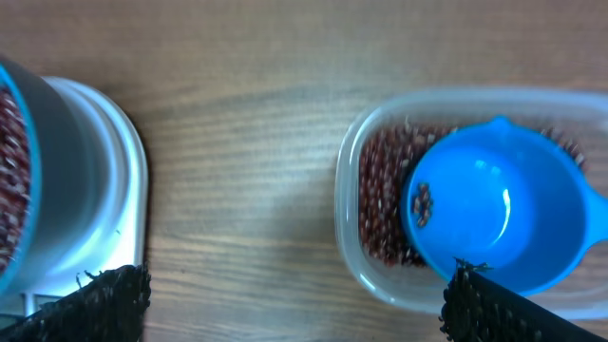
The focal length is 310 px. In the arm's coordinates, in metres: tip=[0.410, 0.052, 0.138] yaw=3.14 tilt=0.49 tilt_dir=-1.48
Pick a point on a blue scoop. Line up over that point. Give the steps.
Blue scoop: pixel (518, 219)
Going straight down, the gripper lands at: (311, 226)
Offset right in the picture ≈ 0.126 m
Offset up in the picture ≈ 0.011 m
Picture right, in the arm's axes = (cos(yaw), sin(yaw)) = (cos(3.14), sin(3.14)) = (-1.000, 0.002)
Picture up, in the arm's axes = (-sin(yaw), cos(yaw)) = (-0.002, -1.000)
Move = offset right × picture right + offset up × picture up = 0.126 × (-1.000, 0.002) + 0.011 × (-0.002, -1.000) = (-0.126, -0.011) m
New position = tip + move = (0.410, 0.052) + (-0.126, -0.011) = (0.284, 0.041) m
Distance to move = √((-0.126)² + (-0.011)²) = 0.126 m
Already lined up (within 0.02 m)? 0.126 ≥ 0.02, so no
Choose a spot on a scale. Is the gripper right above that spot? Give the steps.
Scale: pixel (119, 213)
Going straight down, the gripper lands at: (311, 226)
Offset right in the picture ≈ -0.137 m
Offset up in the picture ≈ 0.011 m
Picture right, in the arm's axes = (cos(yaw), sin(yaw)) = (cos(3.14), sin(3.14)) = (-1.000, 0.002)
Picture up, in the arm's axes = (-sin(yaw), cos(yaw)) = (-0.002, -1.000)
Move = offset right × picture right + offset up × picture up = -0.137 × (-1.000, 0.002) + 0.011 × (-0.002, -1.000) = (0.137, -0.011) m
New position = tip + move = (0.410, 0.052) + (0.137, -0.011) = (0.547, 0.041) m
Distance to move = √(0.137² + (-0.011)²) = 0.137 m
Lined up (within 0.02 m)? 0.137 ≥ 0.02, so no
